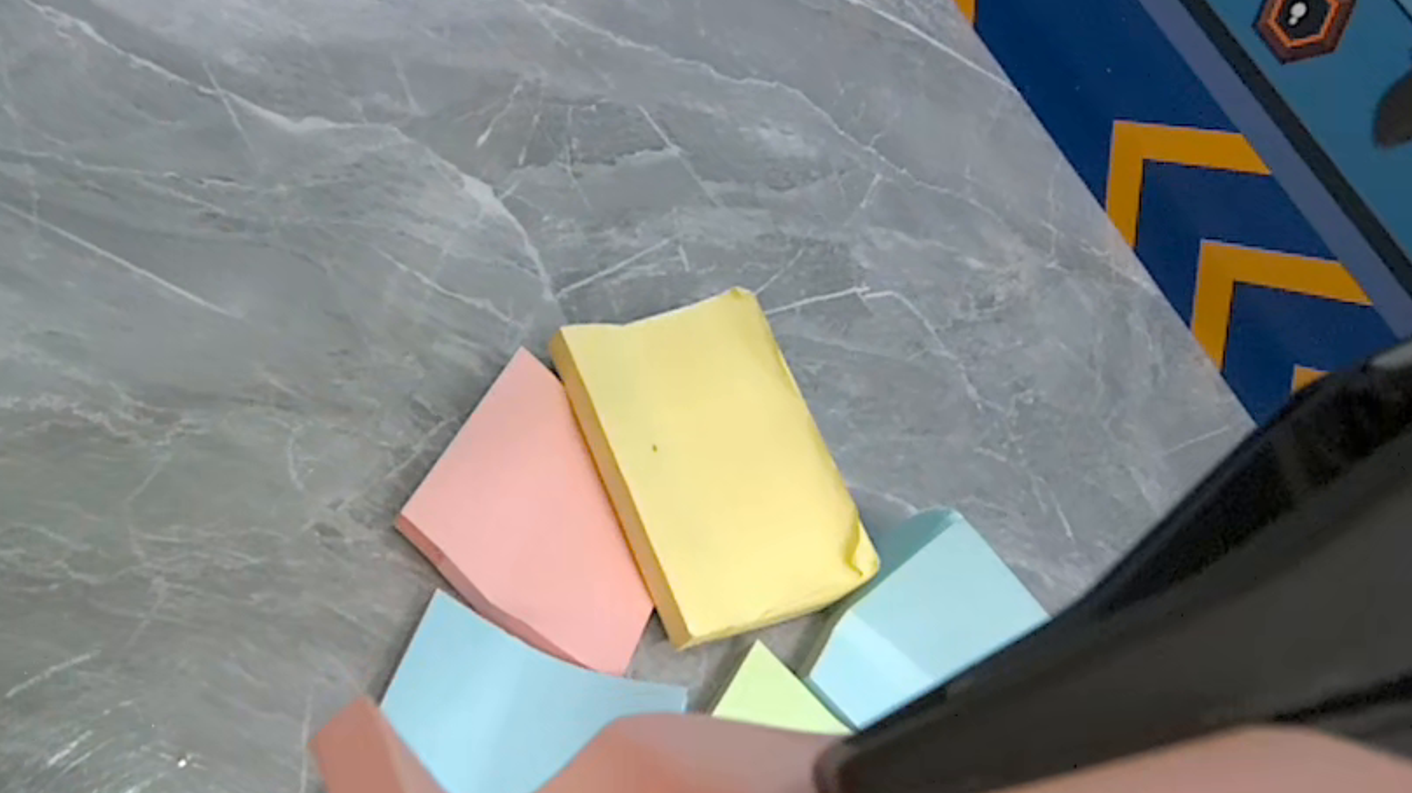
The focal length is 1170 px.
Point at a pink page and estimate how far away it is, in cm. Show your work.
Position in the image: (505, 517)
Edges: (450, 444), (643, 583)
Size in the image = sqrt((643 - 450)**2 + (583 - 444)**2) = 238 px
True size ~ 7.0 cm
Depth = focal length * true size / size in the image = 1170 * 7.0 / 238 = 34.4 cm
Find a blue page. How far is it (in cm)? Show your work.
Position in the image: (948, 605)
Edges: (813, 664), (997, 556)
Size in the image = sqrt((997 - 813)**2 + (664 - 556)**2) = 213 px
True size ~ 6.7 cm
Depth = focal length * true size / size in the image = 1170 * 6.7 / 213 = 36.8 cm
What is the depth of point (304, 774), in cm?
28.7
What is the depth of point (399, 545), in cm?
33.0
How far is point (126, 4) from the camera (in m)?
0.374
